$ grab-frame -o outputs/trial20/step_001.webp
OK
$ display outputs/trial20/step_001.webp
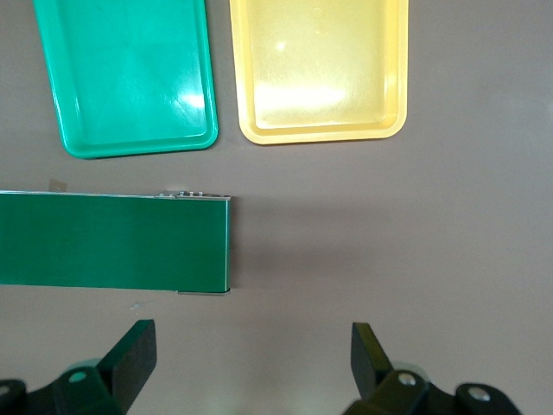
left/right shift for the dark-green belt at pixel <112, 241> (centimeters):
24.3 to the left
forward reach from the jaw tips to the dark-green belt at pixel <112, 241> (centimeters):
35.3
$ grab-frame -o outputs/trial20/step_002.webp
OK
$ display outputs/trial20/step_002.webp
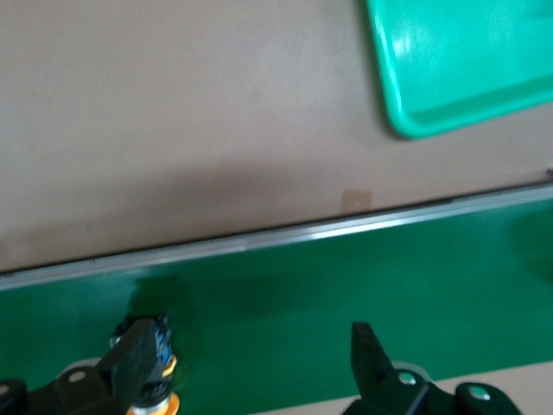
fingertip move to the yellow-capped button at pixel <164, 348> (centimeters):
7.4 to the left; 5.4 down; 8.0 forward
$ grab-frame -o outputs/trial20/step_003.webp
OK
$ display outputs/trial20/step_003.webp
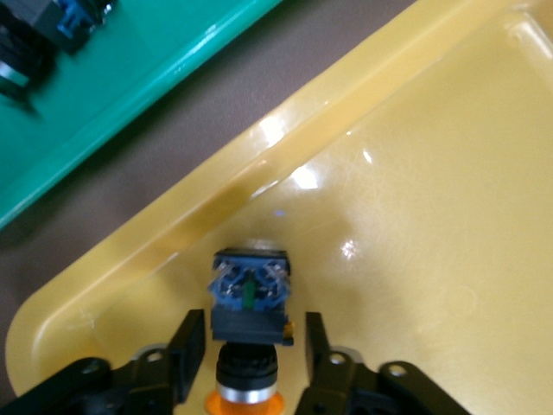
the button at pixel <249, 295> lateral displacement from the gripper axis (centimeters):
0.2 to the left
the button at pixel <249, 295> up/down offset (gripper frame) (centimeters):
2.5 up
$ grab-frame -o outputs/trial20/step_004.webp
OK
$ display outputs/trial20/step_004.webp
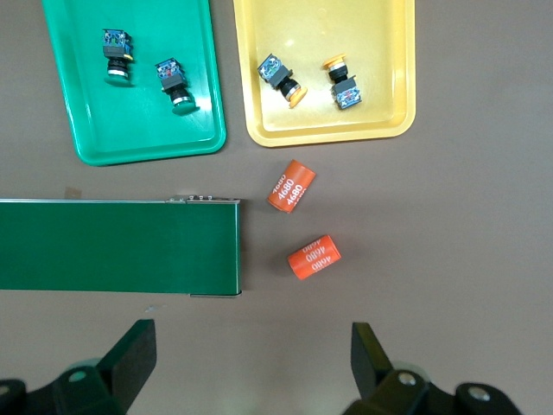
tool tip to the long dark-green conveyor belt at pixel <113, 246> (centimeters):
44.2
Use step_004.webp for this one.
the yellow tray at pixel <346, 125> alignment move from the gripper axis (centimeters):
12.5 to the right; 15.0 up
